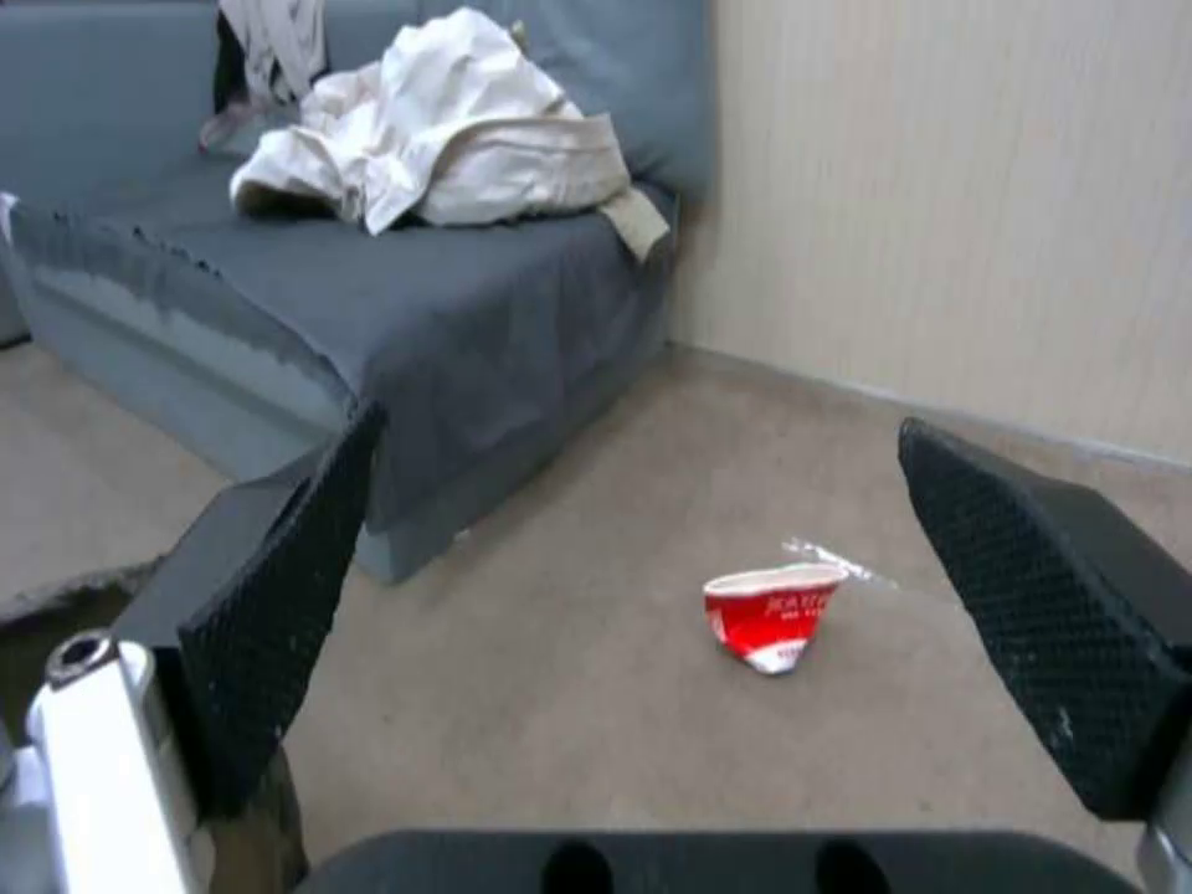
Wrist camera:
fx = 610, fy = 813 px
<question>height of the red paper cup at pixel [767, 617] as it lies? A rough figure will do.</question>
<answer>Approx. 8 centimeters.</answer>
